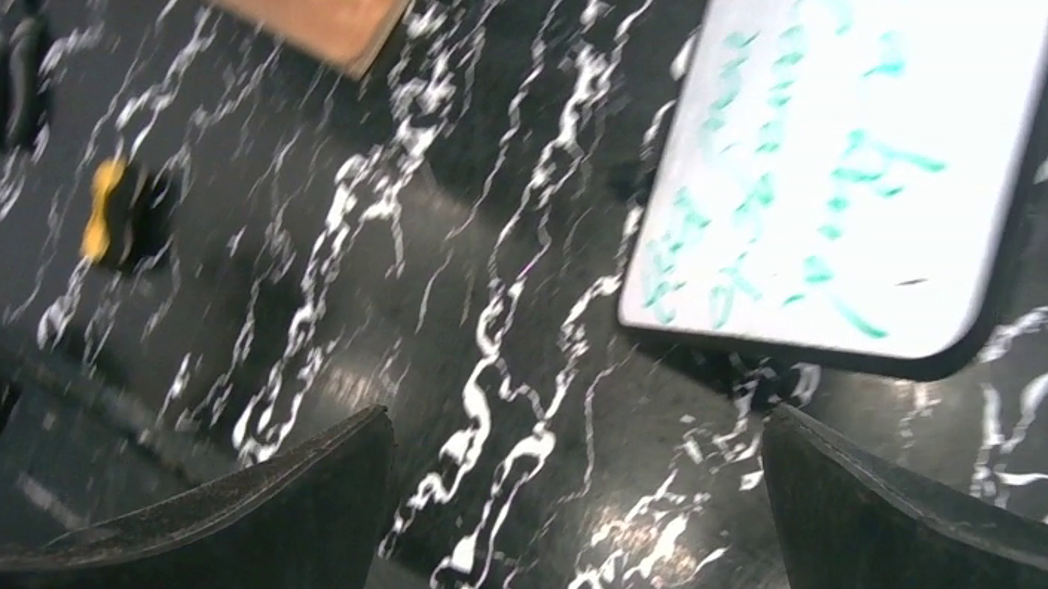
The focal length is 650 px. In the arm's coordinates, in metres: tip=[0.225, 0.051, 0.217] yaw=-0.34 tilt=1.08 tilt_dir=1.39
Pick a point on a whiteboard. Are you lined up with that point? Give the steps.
Whiteboard: pixel (818, 238)
Going straight down, the gripper lands at: (683, 435)
Error right in the picture: about 0.063 m
Error up in the picture: about 0.062 m
Picture right, in the arm's axes = (cos(yaw), sin(yaw)) = (cos(-0.34), sin(-0.34)) = (0.943, -0.333)
Picture up, in the arm's axes = (-sin(yaw), cos(yaw)) = (0.333, 0.943)
Move = error right * picture right + error up * picture up = 0.063 * (0.943, -0.333) + 0.062 * (0.333, 0.943) = (0.080, 0.037) m
New position = tip + move = (0.225, 0.051) + (0.080, 0.037) = (0.305, 0.088) m
Distance to move = sqrt(0.080^2 + 0.037^2) = 0.088 m
Lined up (within 0.02 m)? 0.088 >= 0.02, so no
